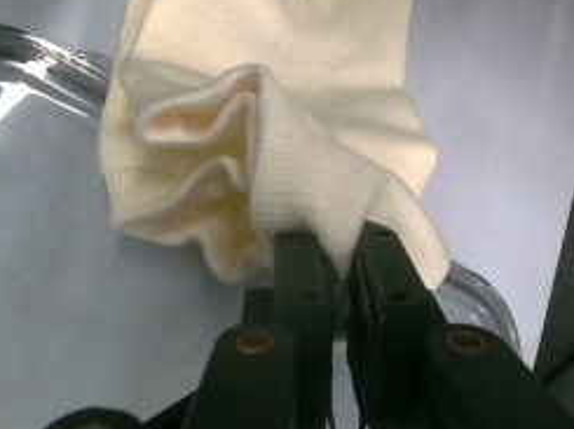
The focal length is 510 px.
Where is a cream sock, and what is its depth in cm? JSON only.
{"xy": [205, 123], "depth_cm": 10.5}
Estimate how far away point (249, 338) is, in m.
0.069
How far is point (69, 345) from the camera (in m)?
0.124
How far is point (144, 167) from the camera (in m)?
0.113
